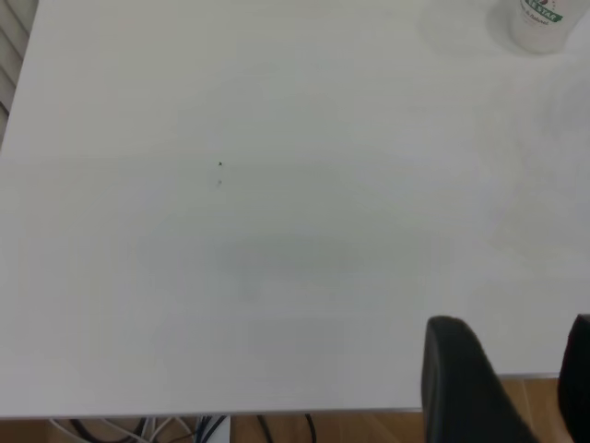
Give me the direct distance from the point at 448,118 to the point at 60,325. (in inches) Leave out the unit.
Answer:
16.4
Is it the point at 340,125 or the point at 235,314 that's closer to the camera?
Answer:
point at 235,314
The point at 562,28 from the point at 149,281, distance in inches? Leave out the unit.
Answer:
18.8
Identify whichever of the point at 41,155 and the point at 60,325 lies farther from the camera.
Answer:
point at 41,155
What's the camera depth reading for the point at 562,28 in inches? Leave out the unit.
Answer:
22.7
Please report the distance between the lens and the point at 149,281. (in inches) Leave out the unit.
Answer:
19.9
